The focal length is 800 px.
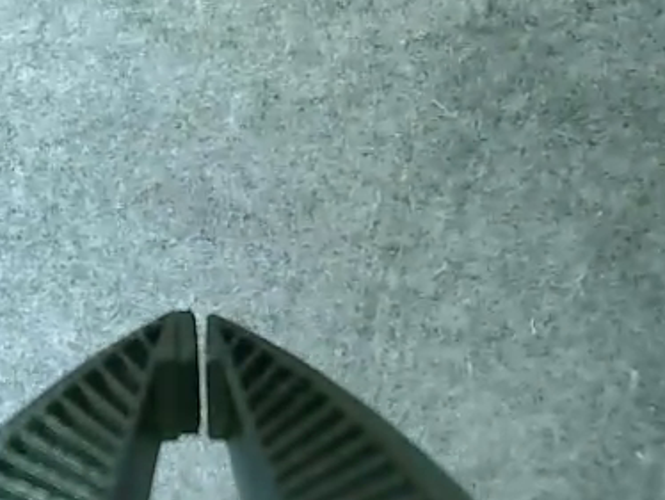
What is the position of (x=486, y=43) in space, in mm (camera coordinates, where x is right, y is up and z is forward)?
(54, 72, 285)

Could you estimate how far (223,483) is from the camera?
0.951ft

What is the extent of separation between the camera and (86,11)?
0.289 meters

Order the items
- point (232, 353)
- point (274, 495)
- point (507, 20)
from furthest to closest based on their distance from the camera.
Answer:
point (507, 20) > point (232, 353) > point (274, 495)

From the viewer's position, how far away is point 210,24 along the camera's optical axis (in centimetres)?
28.8

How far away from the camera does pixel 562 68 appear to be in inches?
11.20

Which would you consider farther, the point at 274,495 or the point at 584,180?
the point at 584,180

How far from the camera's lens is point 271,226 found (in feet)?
0.946

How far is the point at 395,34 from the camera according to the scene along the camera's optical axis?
0.937 ft

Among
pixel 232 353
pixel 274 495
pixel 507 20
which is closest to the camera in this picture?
pixel 274 495

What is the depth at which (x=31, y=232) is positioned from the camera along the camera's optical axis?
0.955ft

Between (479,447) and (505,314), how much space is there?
4.7 cm

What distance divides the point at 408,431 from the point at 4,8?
0.706 ft

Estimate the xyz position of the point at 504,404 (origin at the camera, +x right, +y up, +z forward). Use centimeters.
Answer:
(5.8, -5.2, 28.7)

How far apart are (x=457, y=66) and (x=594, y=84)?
1.81 inches

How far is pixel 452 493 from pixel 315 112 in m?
0.210

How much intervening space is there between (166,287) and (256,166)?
5.5 centimetres

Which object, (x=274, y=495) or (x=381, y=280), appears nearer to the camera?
(x=274, y=495)

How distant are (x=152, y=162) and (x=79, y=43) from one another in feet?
0.175

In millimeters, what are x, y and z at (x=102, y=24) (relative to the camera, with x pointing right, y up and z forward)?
(-86, 84, 289)

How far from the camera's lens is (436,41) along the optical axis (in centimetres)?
28.5

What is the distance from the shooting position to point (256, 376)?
0.117 metres

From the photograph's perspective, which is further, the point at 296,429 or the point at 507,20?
the point at 507,20
